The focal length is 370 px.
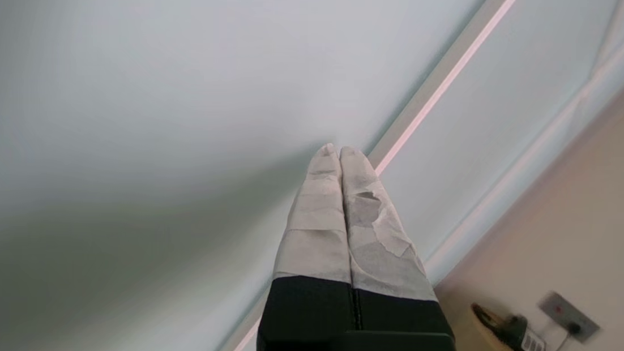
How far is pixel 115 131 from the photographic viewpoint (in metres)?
0.138

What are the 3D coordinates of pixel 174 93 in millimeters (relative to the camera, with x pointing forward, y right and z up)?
(144, -55, 33)

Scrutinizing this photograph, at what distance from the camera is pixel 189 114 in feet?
0.508

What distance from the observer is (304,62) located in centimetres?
18.0

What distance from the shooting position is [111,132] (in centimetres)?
13.7

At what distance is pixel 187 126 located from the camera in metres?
0.158

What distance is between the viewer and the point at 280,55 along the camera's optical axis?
0.168m

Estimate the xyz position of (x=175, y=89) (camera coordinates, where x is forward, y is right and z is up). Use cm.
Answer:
(14.4, -5.4, 3.5)

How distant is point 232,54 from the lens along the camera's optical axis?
0.151m

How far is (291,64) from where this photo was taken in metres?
0.175

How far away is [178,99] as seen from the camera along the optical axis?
5.80 inches
